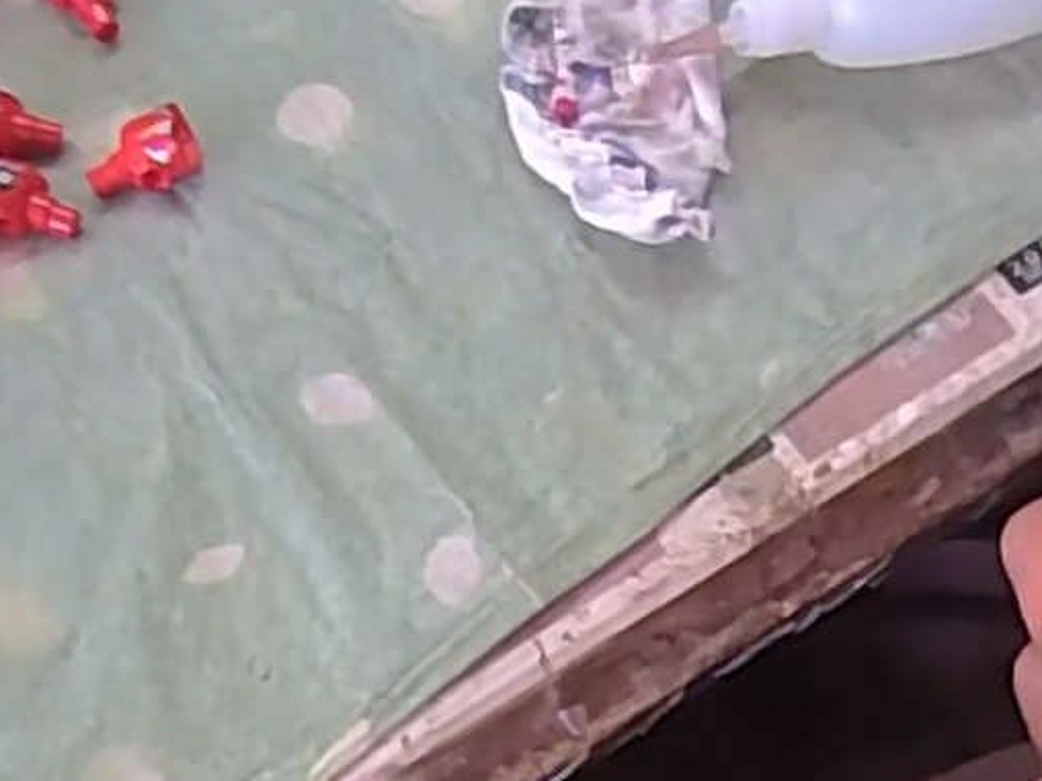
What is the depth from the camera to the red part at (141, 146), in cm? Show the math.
Opposite edges: (90, 187), (196, 134)
Real span parallel to the image plane ≈ 2.7 cm
Apparent span = √((196 - 90)² + (187 - 134)²) = 119 px
Focal length ≈ 1350 px
Depth = focal length · real span / apparent span = 1350 · 2.7 / 119 = 30.6 cm
